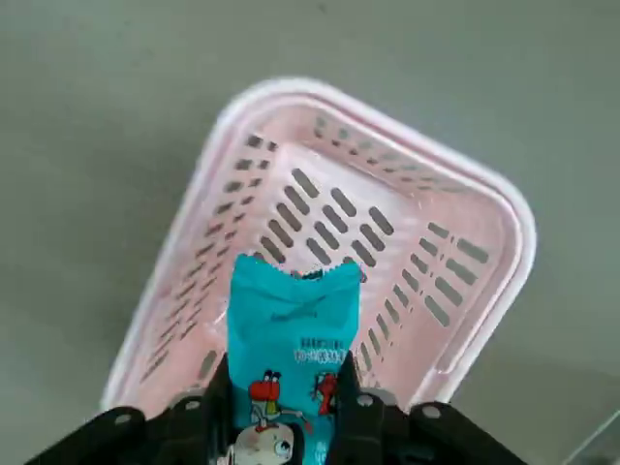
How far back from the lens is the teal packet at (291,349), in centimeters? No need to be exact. 13 cm.
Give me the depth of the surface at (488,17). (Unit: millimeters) 327 mm.
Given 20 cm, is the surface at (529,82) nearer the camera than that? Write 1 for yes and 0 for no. 0
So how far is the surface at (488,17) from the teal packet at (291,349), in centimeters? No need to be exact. 34 cm.
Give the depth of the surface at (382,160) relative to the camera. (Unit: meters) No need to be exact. 0.27 m.
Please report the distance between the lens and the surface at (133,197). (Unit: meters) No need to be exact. 0.36 m.
